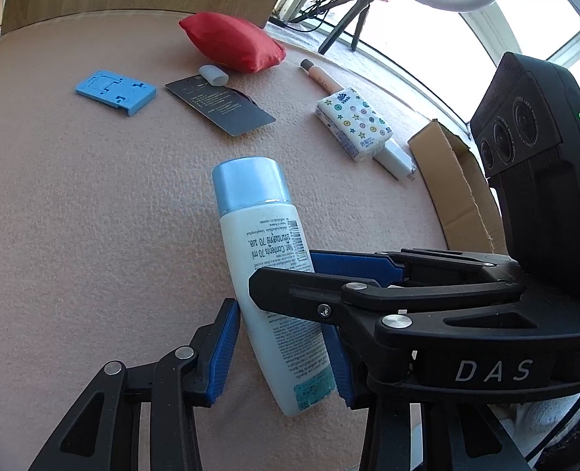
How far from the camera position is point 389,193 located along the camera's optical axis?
0.26 m

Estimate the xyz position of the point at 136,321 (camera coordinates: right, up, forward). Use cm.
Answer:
(-8.2, -4.6, 10.8)

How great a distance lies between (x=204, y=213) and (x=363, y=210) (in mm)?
143

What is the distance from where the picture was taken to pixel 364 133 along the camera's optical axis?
0.23 m

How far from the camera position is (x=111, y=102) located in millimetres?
137

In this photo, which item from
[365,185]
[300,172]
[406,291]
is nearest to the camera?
[406,291]

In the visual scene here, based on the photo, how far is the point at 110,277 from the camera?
0.357 feet

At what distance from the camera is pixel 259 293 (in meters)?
0.10

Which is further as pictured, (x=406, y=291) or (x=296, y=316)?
(x=296, y=316)

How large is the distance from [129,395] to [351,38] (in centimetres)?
71.2

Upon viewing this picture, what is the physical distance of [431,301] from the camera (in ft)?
0.20

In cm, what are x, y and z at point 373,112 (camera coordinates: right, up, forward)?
(9.0, 13.2, 23.4)

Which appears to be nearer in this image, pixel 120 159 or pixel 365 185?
pixel 120 159

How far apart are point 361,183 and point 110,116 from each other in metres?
0.24

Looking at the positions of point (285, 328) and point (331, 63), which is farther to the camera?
point (331, 63)

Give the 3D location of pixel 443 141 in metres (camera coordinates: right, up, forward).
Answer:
(0.216, 0.132, 0.281)

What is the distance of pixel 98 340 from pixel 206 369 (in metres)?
0.08

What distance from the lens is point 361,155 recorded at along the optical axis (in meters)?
0.24

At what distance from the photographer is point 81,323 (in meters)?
0.09

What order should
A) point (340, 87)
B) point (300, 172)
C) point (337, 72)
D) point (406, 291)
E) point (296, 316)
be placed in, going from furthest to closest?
point (337, 72) → point (340, 87) → point (300, 172) → point (296, 316) → point (406, 291)

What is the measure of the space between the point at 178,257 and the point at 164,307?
0.03 meters

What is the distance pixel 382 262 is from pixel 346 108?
18.1cm

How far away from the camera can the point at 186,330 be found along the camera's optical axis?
4.71 inches
